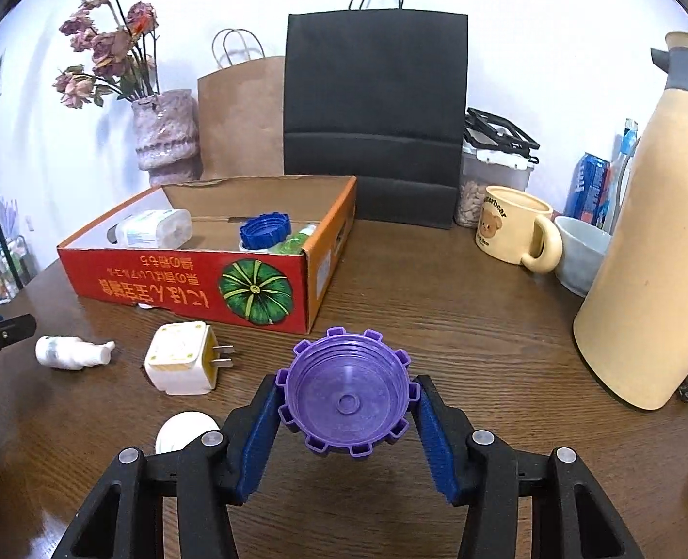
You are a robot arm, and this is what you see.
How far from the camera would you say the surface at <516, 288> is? approx. 0.283 meters
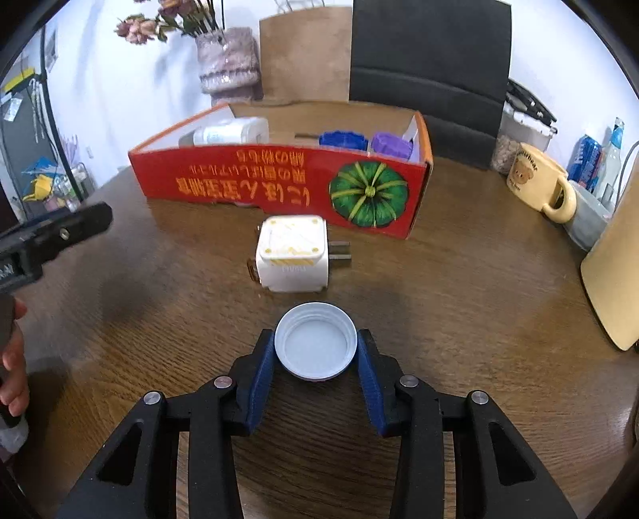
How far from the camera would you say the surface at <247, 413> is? approx. 0.064 meters
